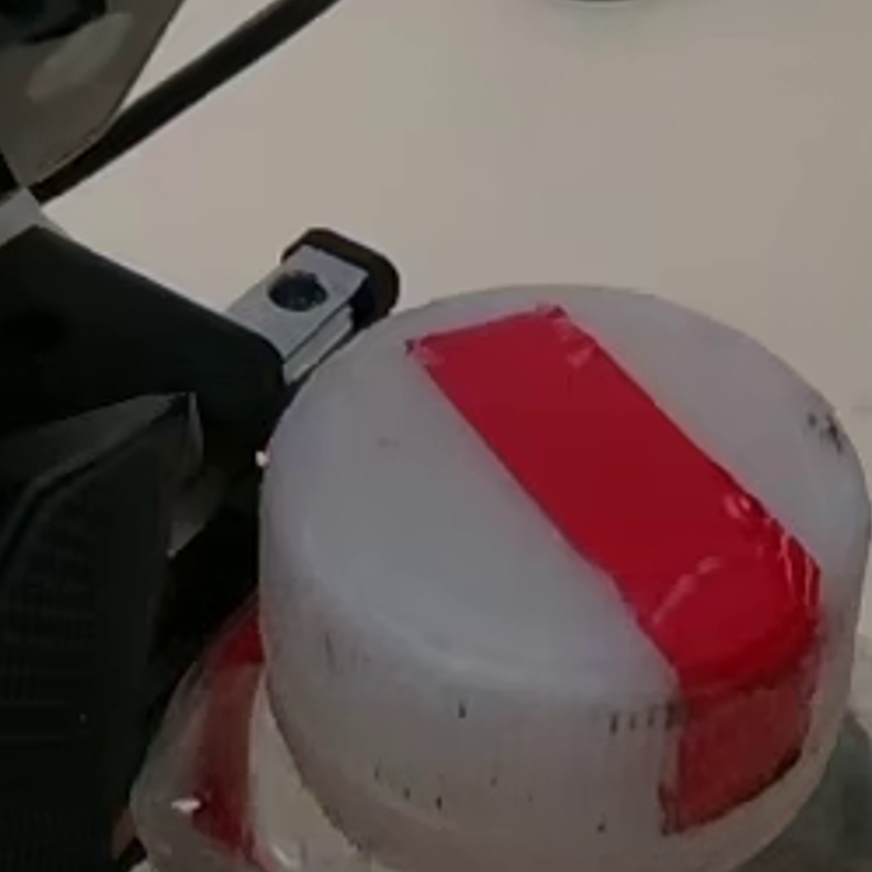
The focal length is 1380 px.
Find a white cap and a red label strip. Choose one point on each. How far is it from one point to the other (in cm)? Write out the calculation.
White cap: at (569, 520), depth: about 8.2 cm
Red label strip: at (719, 586), depth: about 7.9 cm
Difference across the image: about 0.9 cm
Depth difference = 8.2 - 7.9 = 0.3 cm
Distance = sqrt(difference across the image^2 + depth difference^2) = sqrt(0.9^2 + 0.3^2) = 0.9 cm
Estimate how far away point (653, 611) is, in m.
0.078
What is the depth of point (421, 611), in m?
0.079
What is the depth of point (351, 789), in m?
0.086
